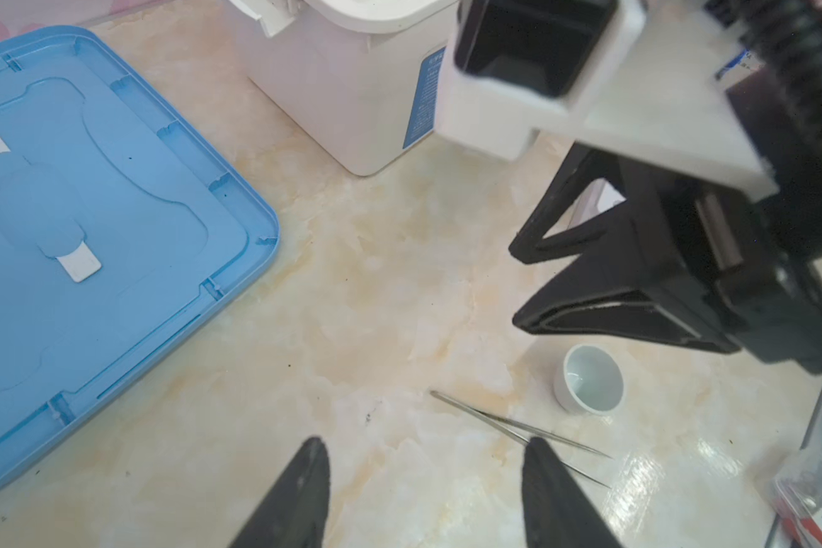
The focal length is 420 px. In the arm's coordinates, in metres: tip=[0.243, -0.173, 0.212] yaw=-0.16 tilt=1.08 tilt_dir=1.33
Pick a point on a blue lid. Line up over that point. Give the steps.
Blue lid: pixel (49, 228)
Going straight down, the gripper lands at: (371, 509)
Error right in the image ~ -0.251 m
Error up in the image ~ 0.167 m
Image right, in the arm's axes = (cos(yaw), sin(yaw)) = (cos(-0.16), sin(-0.16)) = (0.987, -0.159)
Image up, in the arm's axes = (-sin(yaw), cos(yaw)) = (0.159, 0.987)
Move = error right * image right + error up * image up = -0.251 * (0.987, -0.159) + 0.167 * (0.159, 0.987) = (-0.221, 0.205) m
Goal = tip + move = (0.243, -0.173) + (-0.221, 0.205) = (0.022, 0.032) m
Length of the move = sqrt((-0.221)**2 + 0.205**2) = 0.301 m
Already lined up (within 0.02 m)? 0.301 >= 0.02, so no
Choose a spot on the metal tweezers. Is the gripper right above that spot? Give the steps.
Metal tweezers: pixel (485, 417)
Going straight down, the gripper lands at: (371, 509)
Error right in the image ~ 0.078 m
Error up in the image ~ 0.051 m
Image right, in the arm's axes = (cos(yaw), sin(yaw)) = (cos(-0.16), sin(-0.16)) = (0.987, -0.159)
Image up, in the arm's axes = (-sin(yaw), cos(yaw)) = (0.159, 0.987)
Move = error right * image right + error up * image up = 0.078 * (0.987, -0.159) + 0.051 * (0.159, 0.987) = (0.085, 0.038) m
Goal = tip + move = (0.243, -0.173) + (0.085, 0.038) = (0.328, -0.135) m
Length of the move = sqrt(0.085**2 + 0.038**2) = 0.093 m
Lined up (within 0.02 m)? 0.093 >= 0.02, so no
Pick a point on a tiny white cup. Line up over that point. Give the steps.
Tiny white cup: pixel (582, 375)
Going straight down, the gripper lands at: (371, 509)
Error right in the image ~ 0.153 m
Error up in the image ~ 0.077 m
Image right, in the arm's axes = (cos(yaw), sin(yaw)) = (cos(-0.16), sin(-0.16)) = (0.987, -0.159)
Image up, in the arm's axes = (-sin(yaw), cos(yaw)) = (0.159, 0.987)
Move = error right * image right + error up * image up = 0.153 * (0.987, -0.159) + 0.077 * (0.159, 0.987) = (0.163, 0.052) m
Goal = tip + move = (0.243, -0.173) + (0.163, 0.052) = (0.406, -0.121) m
Length of the move = sqrt(0.163**2 + 0.052**2) = 0.171 m
Already lined up (within 0.02 m)? 0.171 >= 0.02, so no
